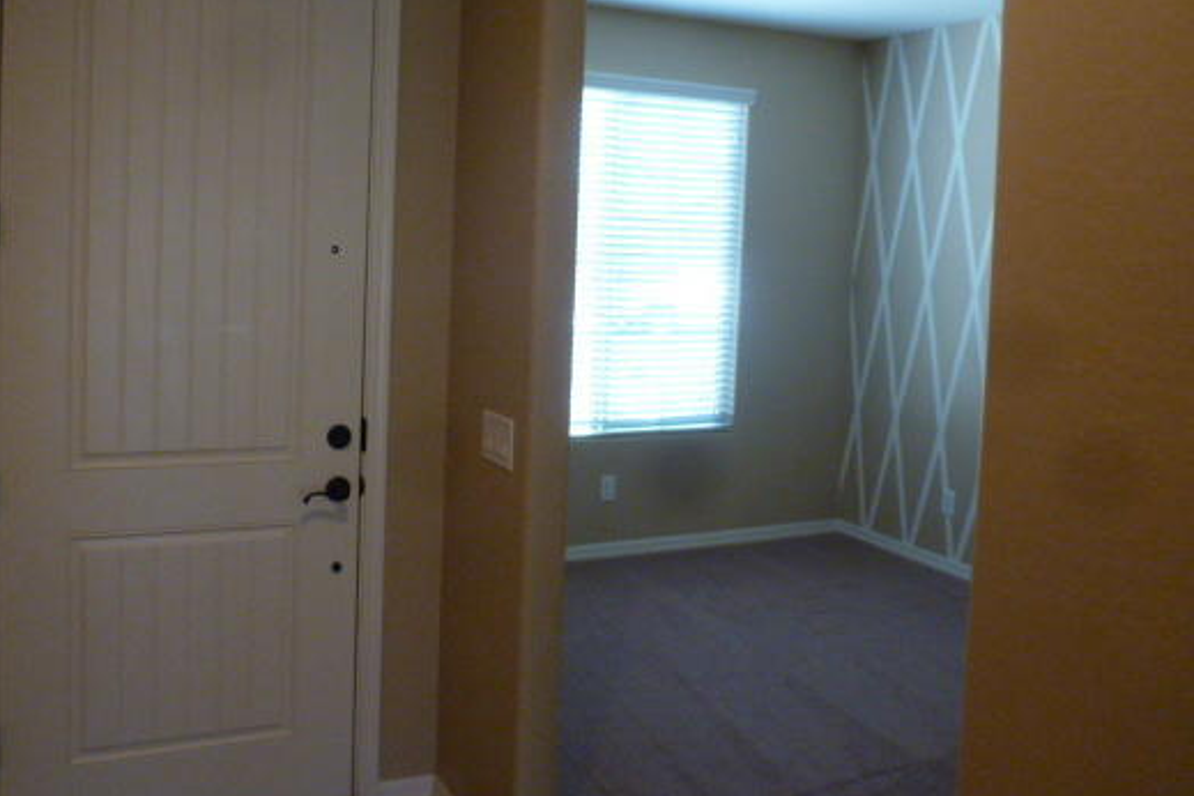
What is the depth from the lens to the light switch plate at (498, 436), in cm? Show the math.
Opposite edges: (499, 413), (498, 467)
True size parallel to the image plane: about 13.6 cm
Size in the image = sqrt((499 - 498)^2 + (467 - 413)^2) = 54 px
Focal length: about 1020 px
Distance from the camera = focal length * true size / size in the image = 1020 * 13.6 / 54 = 256.9 cm
